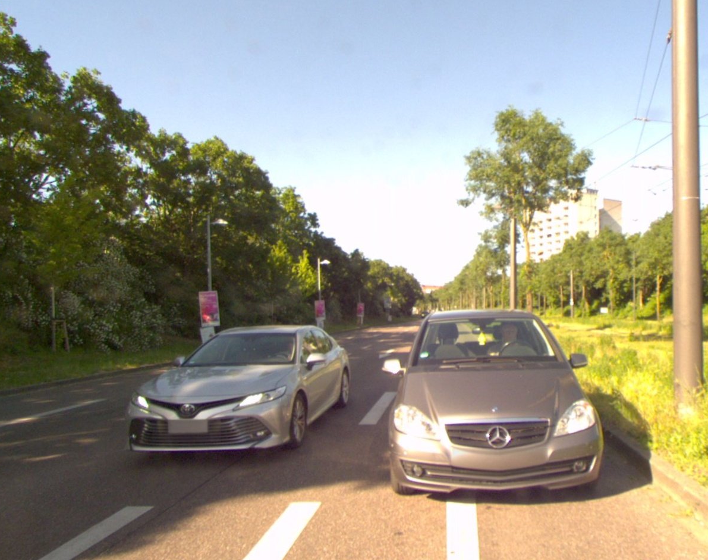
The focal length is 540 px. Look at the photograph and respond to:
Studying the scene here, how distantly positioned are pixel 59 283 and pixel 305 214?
3901 centimetres

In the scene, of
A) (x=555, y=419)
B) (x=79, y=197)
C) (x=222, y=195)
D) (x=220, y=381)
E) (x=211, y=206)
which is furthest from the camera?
(x=211, y=206)

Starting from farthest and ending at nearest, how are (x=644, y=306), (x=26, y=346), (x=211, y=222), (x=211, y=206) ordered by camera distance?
1. (x=644, y=306)
2. (x=211, y=206)
3. (x=211, y=222)
4. (x=26, y=346)

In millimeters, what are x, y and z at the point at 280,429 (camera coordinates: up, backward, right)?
(-1653, -6032, -747)

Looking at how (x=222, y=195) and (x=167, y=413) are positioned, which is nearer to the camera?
(x=167, y=413)

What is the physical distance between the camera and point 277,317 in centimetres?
4258

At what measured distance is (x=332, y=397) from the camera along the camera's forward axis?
27.7 feet

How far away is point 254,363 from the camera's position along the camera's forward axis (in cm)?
845

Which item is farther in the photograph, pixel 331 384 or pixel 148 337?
pixel 148 337

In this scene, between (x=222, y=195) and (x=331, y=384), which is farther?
(x=222, y=195)

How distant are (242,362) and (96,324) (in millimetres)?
15318

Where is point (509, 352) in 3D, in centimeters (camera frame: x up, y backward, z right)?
(-79, -570, 173)

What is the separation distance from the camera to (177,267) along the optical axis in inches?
1357

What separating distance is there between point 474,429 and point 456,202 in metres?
17.4

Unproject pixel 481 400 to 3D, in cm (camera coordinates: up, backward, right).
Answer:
(-100, -434, 109)

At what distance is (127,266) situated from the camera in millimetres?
28458

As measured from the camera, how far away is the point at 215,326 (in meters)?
26.2

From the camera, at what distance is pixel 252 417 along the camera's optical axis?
19.3ft

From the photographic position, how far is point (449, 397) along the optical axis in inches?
173

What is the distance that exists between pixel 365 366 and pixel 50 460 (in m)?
10.9

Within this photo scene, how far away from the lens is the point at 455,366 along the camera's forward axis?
587cm

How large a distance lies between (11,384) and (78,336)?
6.86m

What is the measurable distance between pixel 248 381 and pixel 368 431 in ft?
6.74
